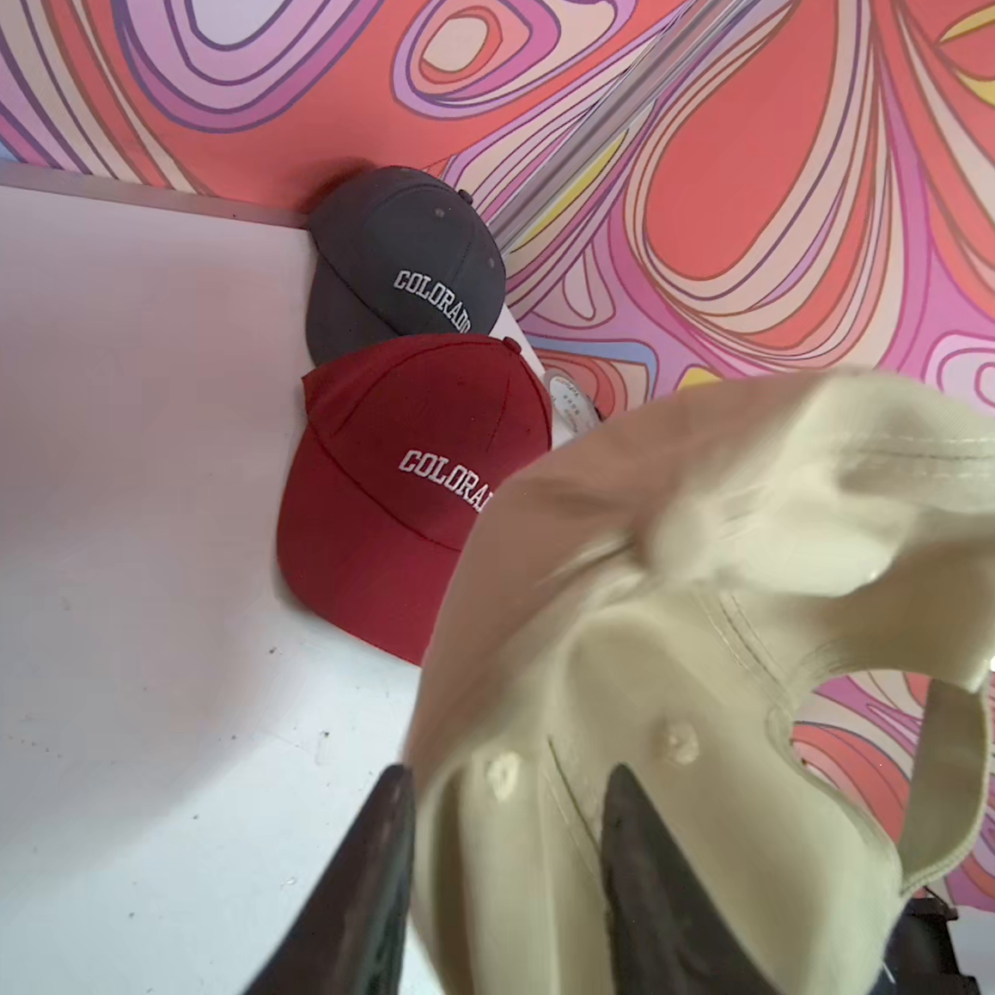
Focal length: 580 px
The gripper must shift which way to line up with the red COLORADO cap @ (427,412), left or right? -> Left.
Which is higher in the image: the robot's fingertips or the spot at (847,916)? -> In the image, the robot's fingertips appear higher than the spot at (847,916).
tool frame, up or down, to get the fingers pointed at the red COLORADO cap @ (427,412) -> Move the gripper down.
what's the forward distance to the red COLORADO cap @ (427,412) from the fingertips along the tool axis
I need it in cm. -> Something like 29.6cm.
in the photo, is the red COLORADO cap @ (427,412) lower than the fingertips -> No.
